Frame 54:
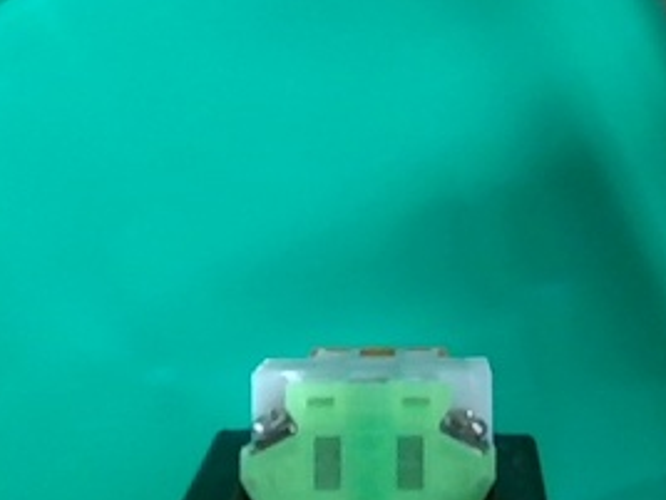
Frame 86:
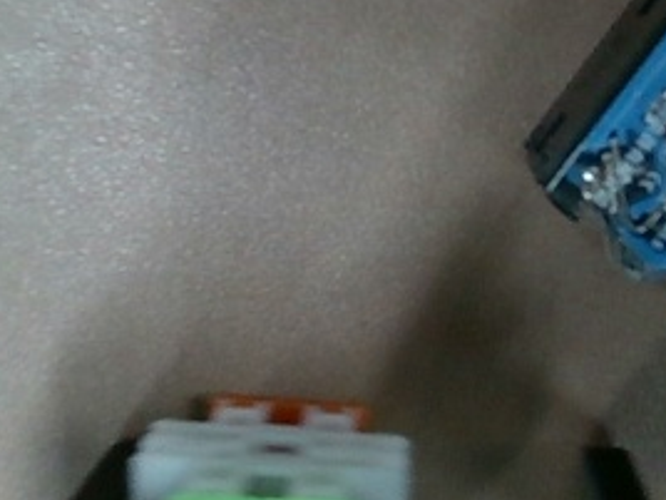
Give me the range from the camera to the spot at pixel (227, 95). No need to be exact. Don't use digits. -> Fourteen centimetres
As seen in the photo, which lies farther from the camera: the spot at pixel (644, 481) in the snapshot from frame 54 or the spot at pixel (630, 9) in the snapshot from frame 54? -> The spot at pixel (644, 481) in the snapshot from frame 54
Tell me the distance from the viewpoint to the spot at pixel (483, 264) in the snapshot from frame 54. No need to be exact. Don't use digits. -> Twenty-five centimetres
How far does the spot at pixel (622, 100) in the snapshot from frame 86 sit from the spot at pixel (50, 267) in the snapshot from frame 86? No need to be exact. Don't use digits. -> Nine centimetres
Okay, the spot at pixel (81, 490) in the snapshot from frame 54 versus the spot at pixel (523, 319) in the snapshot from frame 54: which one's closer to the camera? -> The spot at pixel (523, 319) in the snapshot from frame 54
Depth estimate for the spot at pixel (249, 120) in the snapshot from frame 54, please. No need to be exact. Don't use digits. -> Twenty-four centimetres
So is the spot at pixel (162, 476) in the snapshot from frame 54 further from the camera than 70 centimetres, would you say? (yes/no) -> No
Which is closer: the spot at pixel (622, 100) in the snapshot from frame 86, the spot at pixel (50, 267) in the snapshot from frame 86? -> The spot at pixel (622, 100) in the snapshot from frame 86
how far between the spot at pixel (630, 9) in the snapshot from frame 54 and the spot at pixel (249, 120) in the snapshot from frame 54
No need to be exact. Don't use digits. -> Ten centimetres
